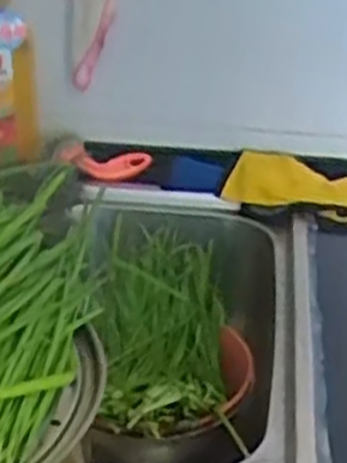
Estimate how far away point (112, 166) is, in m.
1.242
